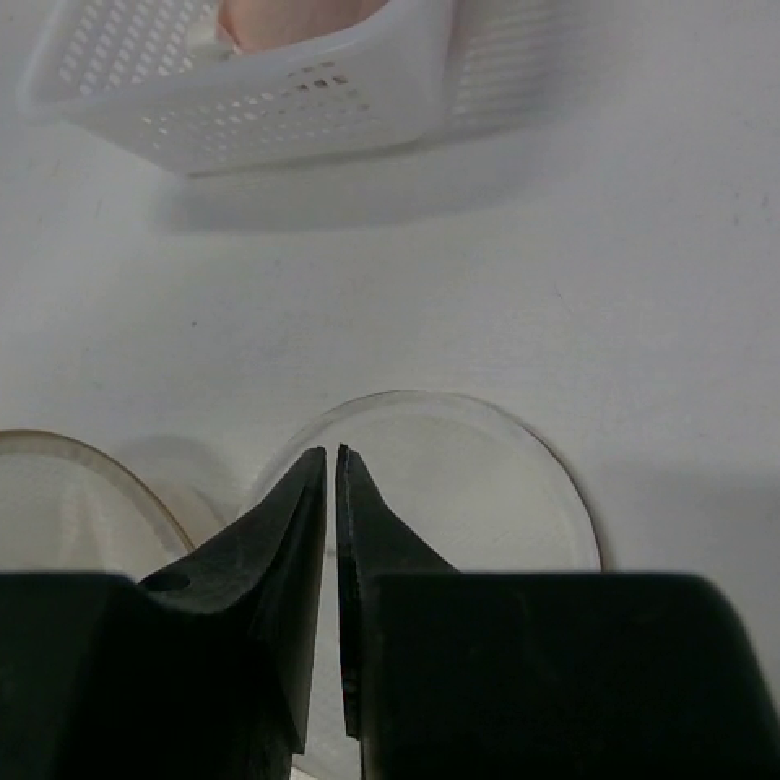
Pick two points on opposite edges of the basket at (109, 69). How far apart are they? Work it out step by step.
Actual size ≈ 24.7 cm
Opposite edges: (20, 86), (442, 86)
Size in pixels = 442 − 20 = 422 px
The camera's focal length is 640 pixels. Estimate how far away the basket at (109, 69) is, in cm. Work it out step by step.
Depth = focal length × actual size ÷ size in pixels = 640 × 24.7 ÷ 422 = 37.5 cm
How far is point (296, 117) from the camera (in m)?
0.337
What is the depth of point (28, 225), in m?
0.512
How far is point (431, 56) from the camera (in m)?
0.316
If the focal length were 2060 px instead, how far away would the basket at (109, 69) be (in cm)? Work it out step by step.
Depth = focal length × actual size ÷ size in pixels = 2060 × 24.7 ÷ 422 = 120.6 cm
